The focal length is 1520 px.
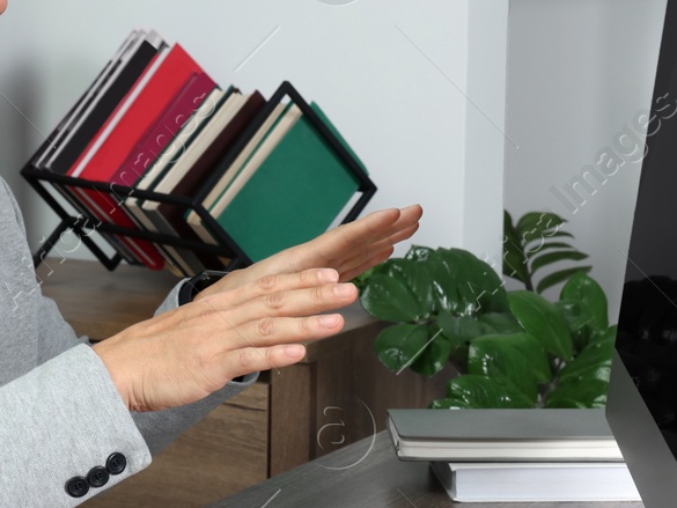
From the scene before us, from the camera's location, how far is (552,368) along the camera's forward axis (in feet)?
6.34

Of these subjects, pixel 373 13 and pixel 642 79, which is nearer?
pixel 373 13

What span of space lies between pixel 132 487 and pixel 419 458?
845mm

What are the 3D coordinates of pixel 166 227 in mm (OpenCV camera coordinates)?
(-261, -40, 2296)

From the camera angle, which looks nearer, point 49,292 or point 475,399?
point 475,399

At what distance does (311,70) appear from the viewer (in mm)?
2519

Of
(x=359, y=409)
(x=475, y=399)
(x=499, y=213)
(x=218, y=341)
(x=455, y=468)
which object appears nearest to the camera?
(x=218, y=341)

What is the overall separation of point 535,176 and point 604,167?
14 centimetres

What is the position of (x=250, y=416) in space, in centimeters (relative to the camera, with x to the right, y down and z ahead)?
(-12, 22, 209)

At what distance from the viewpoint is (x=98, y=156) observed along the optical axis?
7.75ft

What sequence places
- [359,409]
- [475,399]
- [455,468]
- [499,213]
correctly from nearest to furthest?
1. [455,468]
2. [475,399]
3. [359,409]
4. [499,213]

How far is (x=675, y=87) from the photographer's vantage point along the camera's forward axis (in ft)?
3.94

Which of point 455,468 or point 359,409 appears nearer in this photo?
point 455,468

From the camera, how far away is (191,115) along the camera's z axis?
7.72 feet

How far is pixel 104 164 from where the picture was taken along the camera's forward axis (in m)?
2.36

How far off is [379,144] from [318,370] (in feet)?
1.73

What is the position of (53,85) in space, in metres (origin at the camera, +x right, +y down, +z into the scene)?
(-0.52, -0.31, 2.74)

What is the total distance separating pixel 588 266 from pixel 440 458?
1.58 metres

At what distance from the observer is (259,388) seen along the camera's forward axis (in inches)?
82.0

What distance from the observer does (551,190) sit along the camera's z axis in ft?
10.2

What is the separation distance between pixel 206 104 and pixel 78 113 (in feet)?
0.75

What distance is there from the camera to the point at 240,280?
1.30 meters

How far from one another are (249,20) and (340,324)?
1.60 metres
